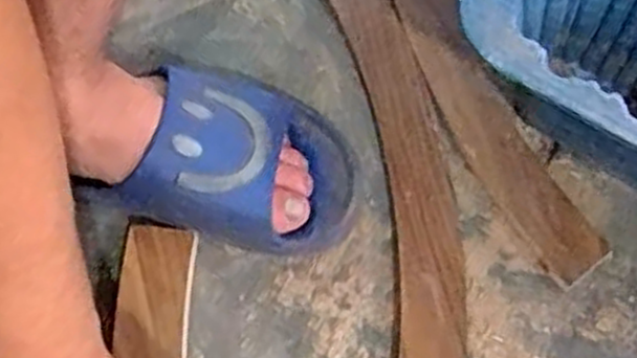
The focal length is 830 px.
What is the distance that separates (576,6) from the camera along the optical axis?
1.919 feet

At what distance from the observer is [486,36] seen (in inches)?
19.14

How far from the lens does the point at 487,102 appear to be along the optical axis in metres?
0.620

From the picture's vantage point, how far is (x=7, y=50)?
0.306 m

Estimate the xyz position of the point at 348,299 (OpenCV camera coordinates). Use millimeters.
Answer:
(21, 84, 572)

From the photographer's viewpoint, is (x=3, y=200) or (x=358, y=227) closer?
(x=3, y=200)

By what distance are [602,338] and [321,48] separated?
0.304 m

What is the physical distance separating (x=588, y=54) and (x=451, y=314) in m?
0.226

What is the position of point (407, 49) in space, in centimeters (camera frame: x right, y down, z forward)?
(6.9, -10.0, 63.8)

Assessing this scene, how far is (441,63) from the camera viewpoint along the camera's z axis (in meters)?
0.631

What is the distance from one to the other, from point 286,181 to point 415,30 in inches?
6.61

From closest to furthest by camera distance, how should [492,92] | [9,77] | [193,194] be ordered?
1. [9,77]
2. [193,194]
3. [492,92]

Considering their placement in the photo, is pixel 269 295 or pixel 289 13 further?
pixel 289 13

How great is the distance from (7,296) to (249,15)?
362 mm

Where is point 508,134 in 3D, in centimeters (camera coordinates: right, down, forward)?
(14.3, -3.4, 61.1)

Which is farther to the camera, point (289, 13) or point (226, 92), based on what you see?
point (289, 13)

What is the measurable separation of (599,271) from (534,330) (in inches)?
2.51

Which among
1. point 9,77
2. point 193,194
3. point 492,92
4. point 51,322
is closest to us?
point 9,77

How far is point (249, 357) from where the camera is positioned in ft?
1.839

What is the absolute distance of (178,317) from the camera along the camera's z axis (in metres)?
0.561

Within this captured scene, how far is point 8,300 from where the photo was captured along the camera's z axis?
37.1 cm

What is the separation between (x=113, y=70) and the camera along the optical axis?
1.807 feet

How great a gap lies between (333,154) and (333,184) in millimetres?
23
